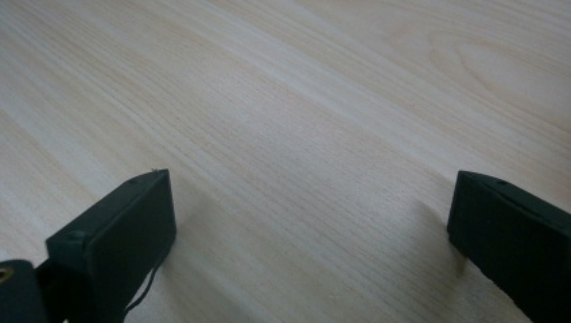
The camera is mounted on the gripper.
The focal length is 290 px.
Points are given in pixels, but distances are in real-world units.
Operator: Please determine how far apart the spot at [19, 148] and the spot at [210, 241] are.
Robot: 8.7 centimeters
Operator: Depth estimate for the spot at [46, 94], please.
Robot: 12.6 centimeters
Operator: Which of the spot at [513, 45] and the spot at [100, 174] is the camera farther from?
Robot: the spot at [513, 45]
